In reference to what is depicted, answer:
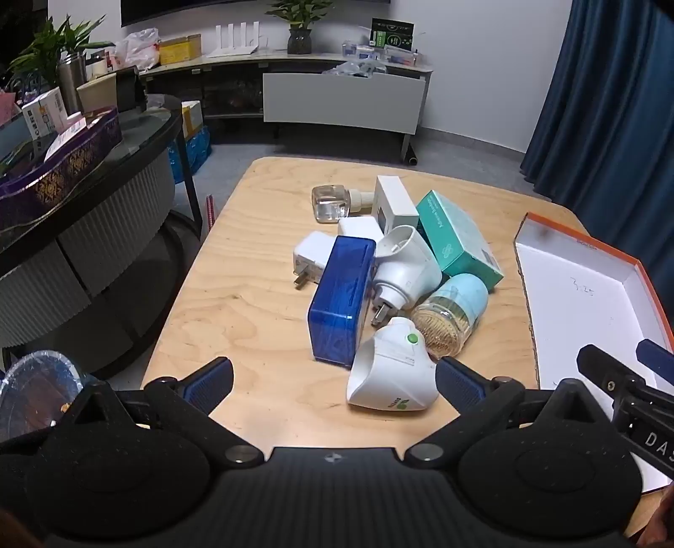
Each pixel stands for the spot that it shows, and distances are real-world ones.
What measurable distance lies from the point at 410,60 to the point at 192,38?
41.51 inches

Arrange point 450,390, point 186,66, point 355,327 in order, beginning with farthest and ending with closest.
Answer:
point 186,66 > point 355,327 > point 450,390

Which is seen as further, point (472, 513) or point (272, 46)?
point (272, 46)

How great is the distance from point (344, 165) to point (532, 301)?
0.336 metres

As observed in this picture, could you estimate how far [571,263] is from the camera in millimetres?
355

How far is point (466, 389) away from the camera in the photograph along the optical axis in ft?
0.349

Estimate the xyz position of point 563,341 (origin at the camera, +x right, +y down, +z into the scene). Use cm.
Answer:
(24.2, 5.5, 26.7)

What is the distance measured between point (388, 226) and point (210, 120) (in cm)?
151.3

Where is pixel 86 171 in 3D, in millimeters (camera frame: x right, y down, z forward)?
(-345, -163, 310)

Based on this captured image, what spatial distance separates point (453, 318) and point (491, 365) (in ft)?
0.233

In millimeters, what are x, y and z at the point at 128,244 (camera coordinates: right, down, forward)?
(-378, -82, 480)

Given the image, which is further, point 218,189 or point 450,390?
point 218,189

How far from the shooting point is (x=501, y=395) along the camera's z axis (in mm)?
82

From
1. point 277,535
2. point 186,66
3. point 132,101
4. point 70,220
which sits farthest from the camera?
point 186,66

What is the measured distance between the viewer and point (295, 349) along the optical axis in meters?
0.250

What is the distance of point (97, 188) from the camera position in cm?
31.8

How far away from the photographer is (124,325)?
57.7cm

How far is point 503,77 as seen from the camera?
1.228m

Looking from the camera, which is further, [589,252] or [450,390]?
[589,252]

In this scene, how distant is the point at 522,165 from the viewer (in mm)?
1475

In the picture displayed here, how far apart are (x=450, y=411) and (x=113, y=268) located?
0.561m

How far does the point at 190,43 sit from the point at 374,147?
42.92 inches

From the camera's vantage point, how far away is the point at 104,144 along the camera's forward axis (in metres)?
0.335
